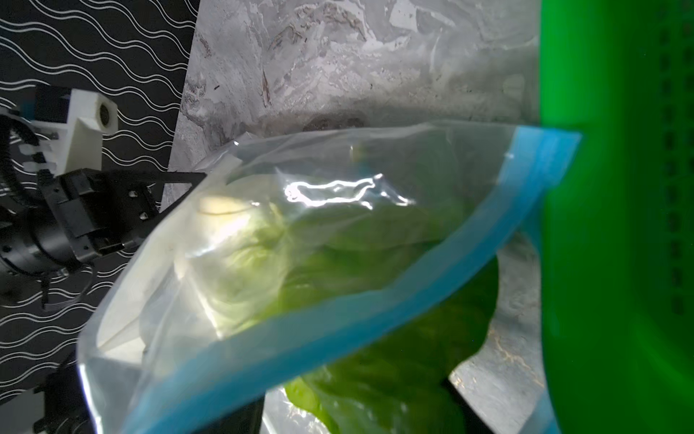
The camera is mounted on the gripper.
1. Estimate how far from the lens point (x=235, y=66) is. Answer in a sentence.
It's about 14.2 inches away.
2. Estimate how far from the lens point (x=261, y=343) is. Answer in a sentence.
It's about 3.4 inches away.
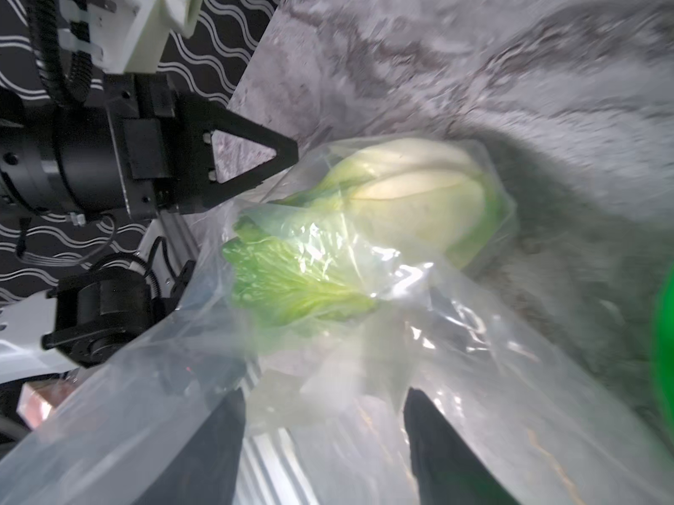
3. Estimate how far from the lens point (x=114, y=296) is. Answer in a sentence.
It's about 10.5 inches away.
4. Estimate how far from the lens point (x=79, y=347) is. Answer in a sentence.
It's about 9.6 inches away.
